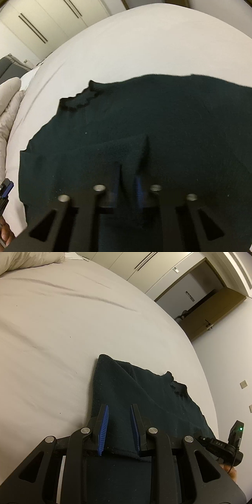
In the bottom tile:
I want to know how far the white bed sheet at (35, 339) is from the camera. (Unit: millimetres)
144 millimetres.

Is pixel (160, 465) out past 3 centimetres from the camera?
Yes.

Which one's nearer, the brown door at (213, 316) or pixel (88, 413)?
Pixel (88, 413).

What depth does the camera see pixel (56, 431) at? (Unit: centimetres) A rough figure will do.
11 centimetres.

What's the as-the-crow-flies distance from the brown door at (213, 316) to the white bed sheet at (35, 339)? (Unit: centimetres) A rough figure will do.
286 centimetres.

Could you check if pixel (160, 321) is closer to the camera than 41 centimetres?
No.

